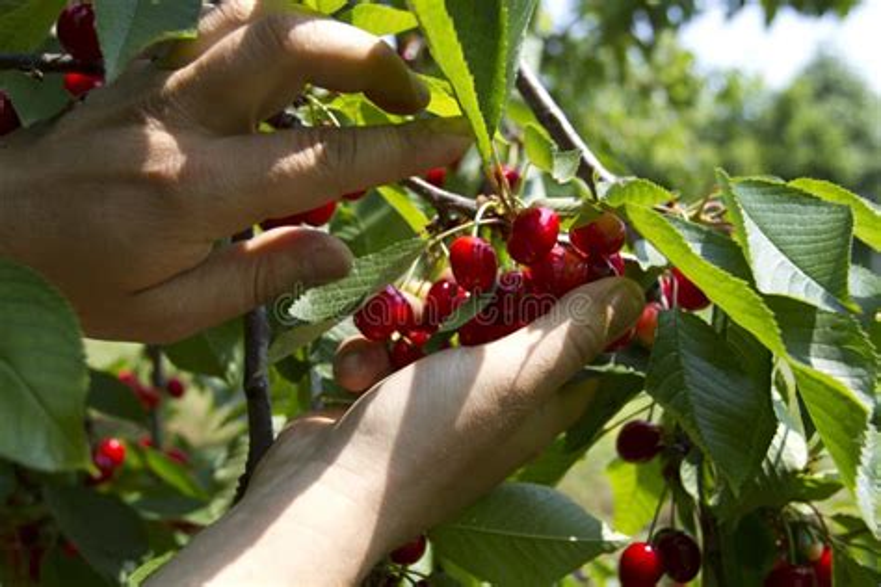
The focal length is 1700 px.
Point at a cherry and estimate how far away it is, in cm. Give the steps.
Location: (560, 272)
Edge pixels: (532, 279), (586, 262)
Size in the image = √((586 − 532)² + (279 − 262)²) = 57 px
True size ≈ 1.9 cm
Depth = focal length × true size / size in the image = 1700 × 1.9 / 57 = 56.7 cm
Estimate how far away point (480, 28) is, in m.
0.51
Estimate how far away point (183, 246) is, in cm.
55.6
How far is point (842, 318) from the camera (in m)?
0.52
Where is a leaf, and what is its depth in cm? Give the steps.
Location: (710, 394)
Edge pixels: (660, 313), (757, 467)
Size in the image = √((757 − 660)² + (467 − 313)²) = 182 px
True size ≈ 5.9 cm
Depth = focal length × true size / size in the image = 1700 × 5.9 / 182 = 55.1 cm
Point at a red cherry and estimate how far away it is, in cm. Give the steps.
Location: (383, 314)
Edge pixels: (359, 329), (406, 300)
Size in the image = √((406 − 359)² + (329 − 300)²) = 55 px
True size ≈ 2.0 cm
Depth = focal length × true size / size in the image = 1700 × 2.0 / 55 = 61.8 cm
